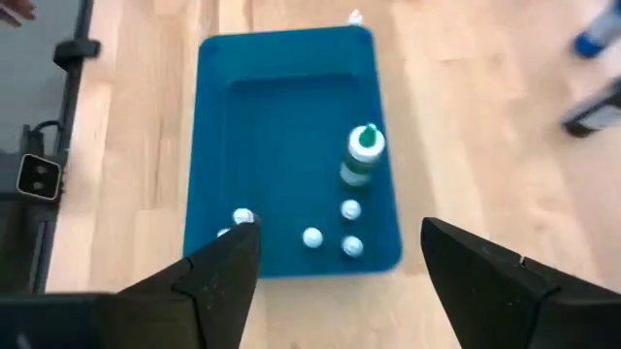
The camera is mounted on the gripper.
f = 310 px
[request] How far is the blue tray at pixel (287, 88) from where the picture was taken? In centimeters, please. Tell me briefly.
[reply] The blue tray appears at a camera distance of 38.6cm.
[request] How far should the hand move laterally to line up with the small bottle at pixel (367, 142)? In centimeters, please. Answer in a sentence.
[reply] With respect to the gripper tips, the lateral displacement of the small bottle at pixel (367, 142) is 3.4cm to the right.
[request] can u tell if the blue tray is left or right of gripper
Answer in a sentence.
[reply] In this image, the blue tray sits on the gripper's left.
[request] How far away does the small bottle at pixel (367, 142) sit from the point where this was shot? In centimeters, please. Answer in a sentence.
[reply] The distance from the camera to the small bottle at pixel (367, 142) is 25.1cm.
